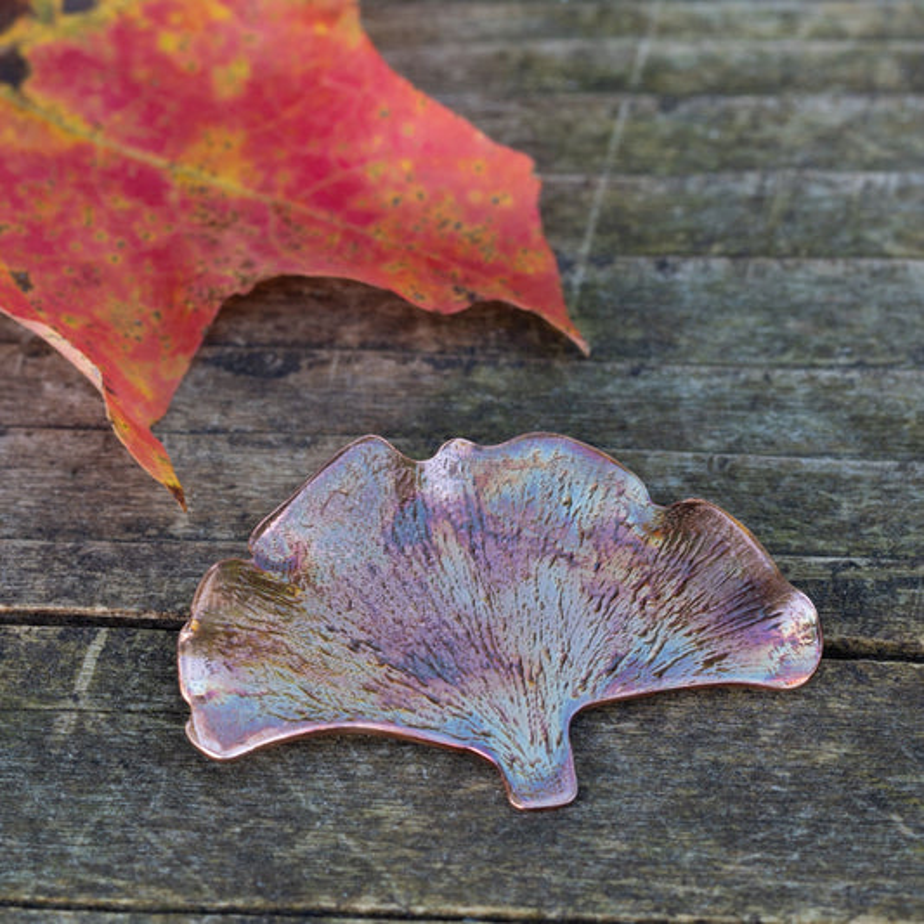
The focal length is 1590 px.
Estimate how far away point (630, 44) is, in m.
0.218
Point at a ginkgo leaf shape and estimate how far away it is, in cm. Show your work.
Position in the image: (481, 605)
Edges: (184, 631), (803, 595)
Size in the image = sqrt((803 - 184)^2 + (631 - 595)^2) = 620 px
Physical size: about 6.0 cm
Distance = focal length * physical size / size in the image = 1590 * 6.0 / 620 = 15.4 cm
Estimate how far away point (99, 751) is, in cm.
15.2
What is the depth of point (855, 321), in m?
0.183
